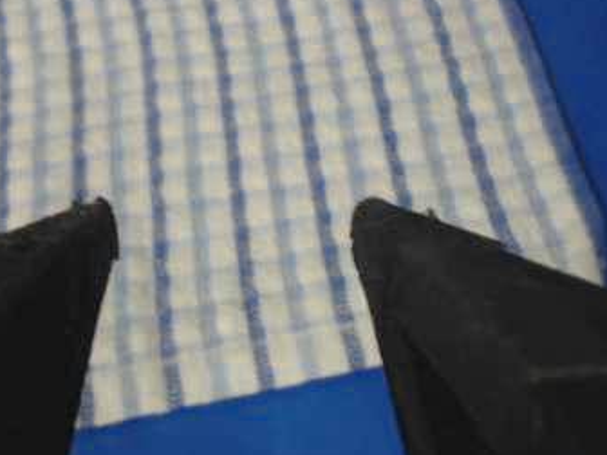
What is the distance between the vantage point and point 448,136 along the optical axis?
398 mm

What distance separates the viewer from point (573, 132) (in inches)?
15.66

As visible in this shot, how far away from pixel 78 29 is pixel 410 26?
4.88 inches

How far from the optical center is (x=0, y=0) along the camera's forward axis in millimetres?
447

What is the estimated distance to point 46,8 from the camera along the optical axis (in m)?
0.443

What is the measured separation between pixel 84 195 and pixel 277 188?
0.065m

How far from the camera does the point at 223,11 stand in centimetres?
43.6

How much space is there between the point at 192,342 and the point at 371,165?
8.6 cm

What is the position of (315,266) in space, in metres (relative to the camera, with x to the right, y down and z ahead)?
(0.004, 0.012, 0.372)

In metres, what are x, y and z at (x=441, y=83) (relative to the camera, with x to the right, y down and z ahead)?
(0.048, -0.050, 0.411)

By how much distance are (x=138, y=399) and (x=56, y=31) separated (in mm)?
159

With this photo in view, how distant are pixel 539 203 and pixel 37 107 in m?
0.178

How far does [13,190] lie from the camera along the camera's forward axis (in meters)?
0.395

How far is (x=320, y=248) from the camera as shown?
0.376m

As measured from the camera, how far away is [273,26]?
0.431 m

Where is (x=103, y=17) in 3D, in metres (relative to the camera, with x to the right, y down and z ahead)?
(-0.075, -0.080, 0.439)

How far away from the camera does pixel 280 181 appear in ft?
1.286

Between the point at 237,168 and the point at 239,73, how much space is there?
1.69 inches
